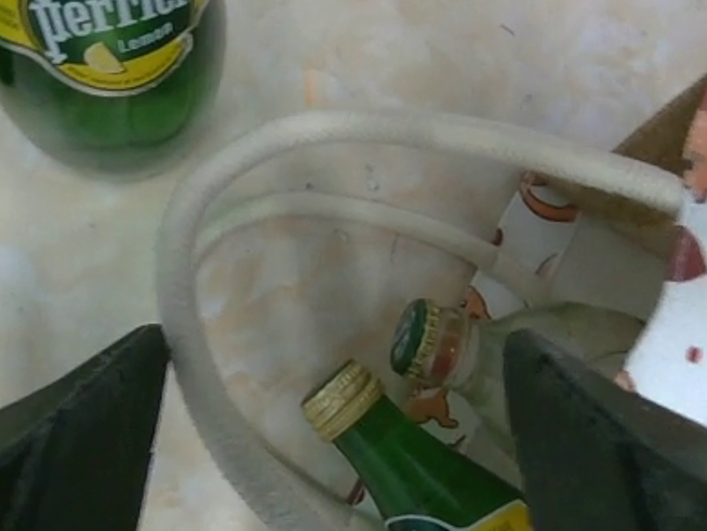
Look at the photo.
What is the true 3D distance from the spot at (606, 470) to the spot at (546, 151)? Use inches. Number only.
3.7
From this vantage point, how far off is the spot at (546, 151)? Use inches. Number only.
6.7
From this vantage point, how far off is the spot at (526, 71)? Use inches. Number only.
11.8
The spot at (404, 100) or the spot at (153, 431): which one is farther away from the camera?
spot at (404, 100)
If I drew a straight line from the spot at (269, 13) to the spot at (404, 100), how long would it be? Use inches. Number only.
2.5
Please tell me the depth of the spot at (606, 470) as seen from the camera. Use inches. Number only.
3.7
At what distance from the camera does the spot at (269, 13) appear? Use inches. Number only.
10.8
camera to the spot at (515, 171) distance pls
Use inches. Number only.
11.6
